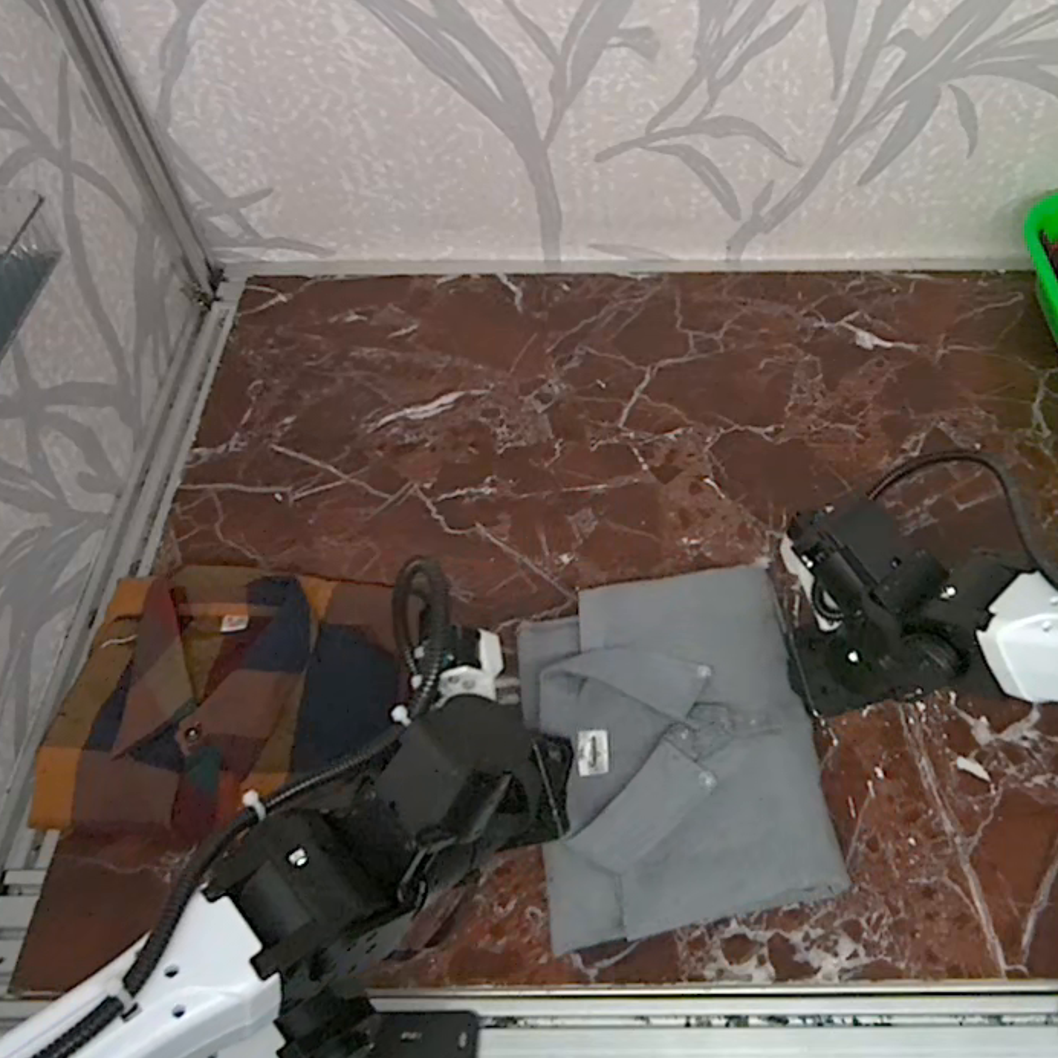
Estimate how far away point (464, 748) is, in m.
0.607
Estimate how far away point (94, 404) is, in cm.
108.7
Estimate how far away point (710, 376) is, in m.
1.158
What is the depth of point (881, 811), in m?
0.873
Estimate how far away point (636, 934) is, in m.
0.779
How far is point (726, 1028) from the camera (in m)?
0.787
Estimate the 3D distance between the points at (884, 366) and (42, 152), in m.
0.818
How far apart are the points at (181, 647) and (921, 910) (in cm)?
60.5
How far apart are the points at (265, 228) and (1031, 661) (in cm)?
96.8
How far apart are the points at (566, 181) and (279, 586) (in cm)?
50.9
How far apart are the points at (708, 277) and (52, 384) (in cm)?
65.3
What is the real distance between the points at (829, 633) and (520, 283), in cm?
58.9
